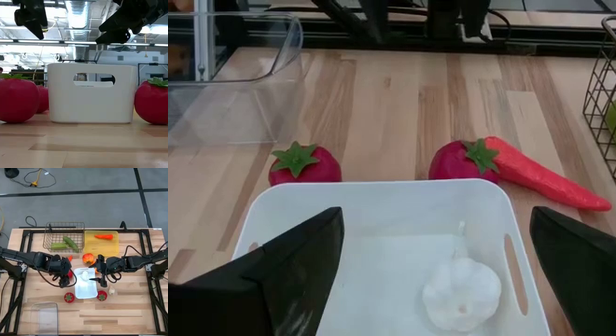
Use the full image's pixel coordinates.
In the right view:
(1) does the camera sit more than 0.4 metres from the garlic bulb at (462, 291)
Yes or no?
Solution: no
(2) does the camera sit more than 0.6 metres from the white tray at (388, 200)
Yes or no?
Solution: no
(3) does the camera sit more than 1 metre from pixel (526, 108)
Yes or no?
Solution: no
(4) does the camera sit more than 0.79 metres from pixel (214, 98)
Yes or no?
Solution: no
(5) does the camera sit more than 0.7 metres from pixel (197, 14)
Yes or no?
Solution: no
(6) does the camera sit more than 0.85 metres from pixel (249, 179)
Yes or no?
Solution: no
